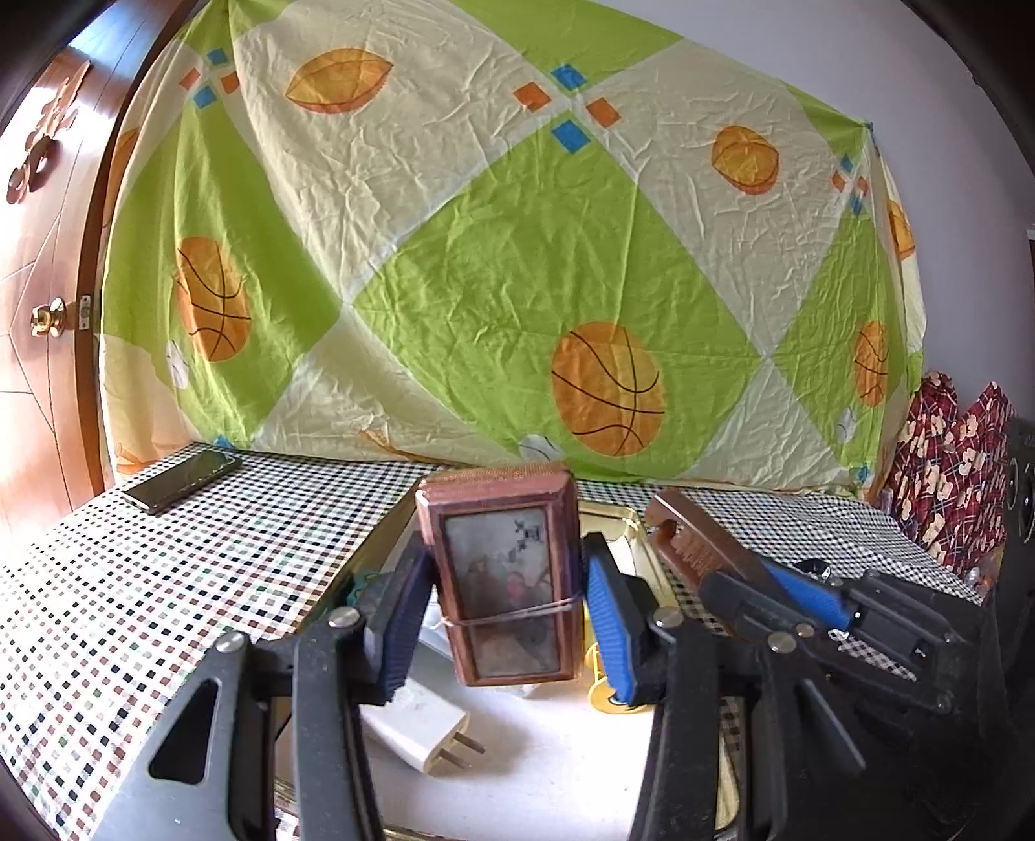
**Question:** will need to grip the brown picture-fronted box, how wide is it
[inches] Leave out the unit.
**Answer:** 1.5

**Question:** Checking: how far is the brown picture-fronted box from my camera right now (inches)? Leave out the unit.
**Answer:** 4.0

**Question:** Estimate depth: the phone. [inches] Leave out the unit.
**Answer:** 13.9

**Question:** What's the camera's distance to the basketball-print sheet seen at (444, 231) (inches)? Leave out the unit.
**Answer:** 15.2

